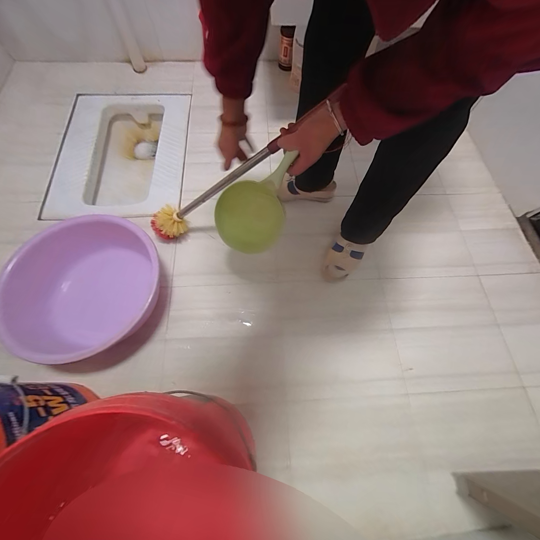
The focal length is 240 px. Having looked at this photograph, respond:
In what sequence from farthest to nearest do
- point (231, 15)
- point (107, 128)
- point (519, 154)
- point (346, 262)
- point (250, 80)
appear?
point (107, 128), point (519, 154), point (346, 262), point (250, 80), point (231, 15)

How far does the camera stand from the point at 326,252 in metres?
0.707

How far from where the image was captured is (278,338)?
645mm

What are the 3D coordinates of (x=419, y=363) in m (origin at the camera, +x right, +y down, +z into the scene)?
(0.387, 0.242, 0.626)

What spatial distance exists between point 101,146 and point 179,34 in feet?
1.943

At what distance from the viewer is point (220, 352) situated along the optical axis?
0.615 metres

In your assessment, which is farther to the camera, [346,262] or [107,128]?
[107,128]

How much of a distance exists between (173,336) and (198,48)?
4.094ft

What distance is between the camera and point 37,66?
1.044 m

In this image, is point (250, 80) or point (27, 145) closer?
point (250, 80)

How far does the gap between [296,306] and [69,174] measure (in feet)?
3.109

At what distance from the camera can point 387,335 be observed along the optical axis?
0.655 metres

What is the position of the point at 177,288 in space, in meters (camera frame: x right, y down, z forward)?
(-0.259, 0.053, 0.682)

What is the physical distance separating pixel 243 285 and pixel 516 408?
30.13 inches

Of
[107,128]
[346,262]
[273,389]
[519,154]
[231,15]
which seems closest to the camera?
[231,15]

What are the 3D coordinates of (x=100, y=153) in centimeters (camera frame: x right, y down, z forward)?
(-65.6, -45.1, 93.6)

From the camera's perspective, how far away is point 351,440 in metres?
0.564

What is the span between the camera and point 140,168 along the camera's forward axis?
107.4 cm

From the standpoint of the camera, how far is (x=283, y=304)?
68.1cm

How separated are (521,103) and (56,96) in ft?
5.853

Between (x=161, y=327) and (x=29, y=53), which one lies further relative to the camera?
(x=29, y=53)

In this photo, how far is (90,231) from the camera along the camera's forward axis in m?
0.729

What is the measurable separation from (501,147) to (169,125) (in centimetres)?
119.2
